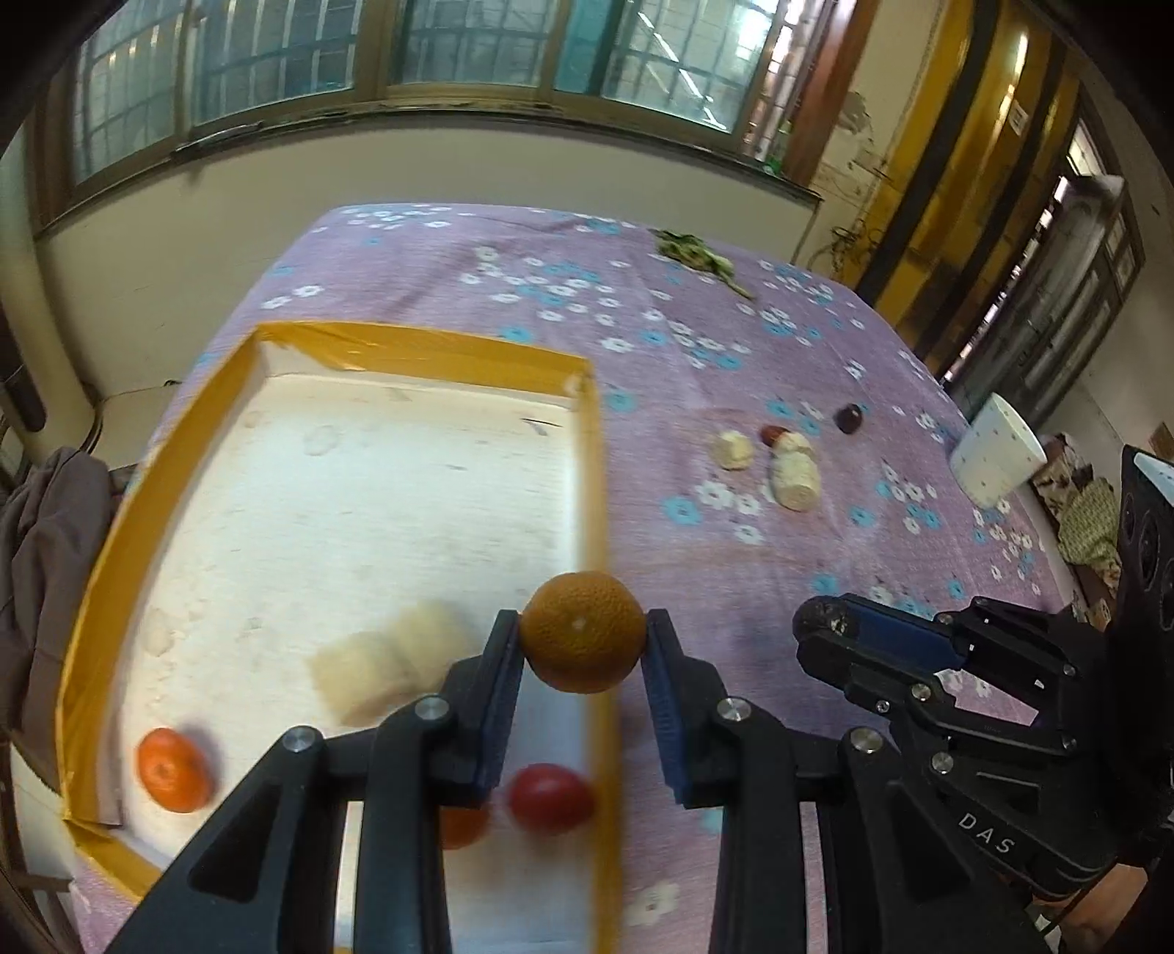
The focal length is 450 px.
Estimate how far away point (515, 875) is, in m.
0.13
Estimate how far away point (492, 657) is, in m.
0.10
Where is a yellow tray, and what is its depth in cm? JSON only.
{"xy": [594, 470], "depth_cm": 22.0}
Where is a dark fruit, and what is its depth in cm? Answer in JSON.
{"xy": [849, 418], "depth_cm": 34.9}
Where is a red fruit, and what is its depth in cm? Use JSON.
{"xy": [550, 798], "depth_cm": 13.3}
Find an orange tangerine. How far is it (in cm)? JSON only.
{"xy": [583, 635], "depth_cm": 10.3}
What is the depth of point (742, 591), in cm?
23.6
